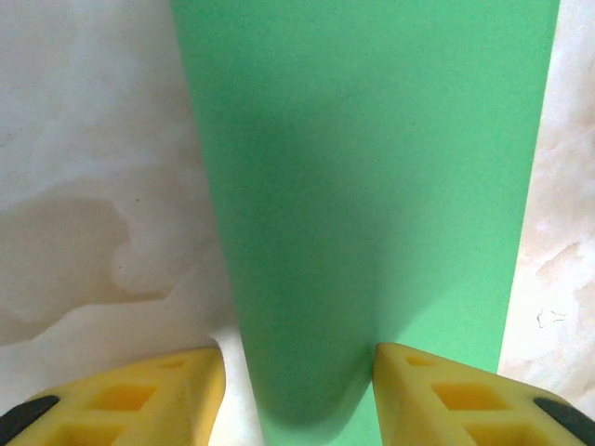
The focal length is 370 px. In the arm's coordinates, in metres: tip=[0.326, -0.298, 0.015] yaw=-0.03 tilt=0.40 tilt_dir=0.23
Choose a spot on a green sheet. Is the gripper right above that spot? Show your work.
Green sheet: pixel (368, 125)
Where the gripper would land: (294, 359)
Offset right in the picture ≈ 0.016 m
Offset up in the picture ≈ 0.058 m
Picture right, in the arm's axes = (cos(yaw), sin(yaw)) = (cos(-0.03), sin(-0.03)) = (1.000, -0.030)
Picture up, in the arm's axes = (-sin(yaw), cos(yaw)) = (0.030, 1.000)
Move = offset right · picture right + offset up · picture up = 0.016 · (1.000, -0.030) + 0.058 · (0.030, 1.000) = (0.018, 0.058) m
Target = tip + move = (0.326, -0.298) + (0.018, 0.058) = (0.344, -0.240) m
Distance to move = √(0.018² + 0.058²) = 0.061 m
Lined up (within 0.02 m)? 0.061 ≥ 0.02, so no
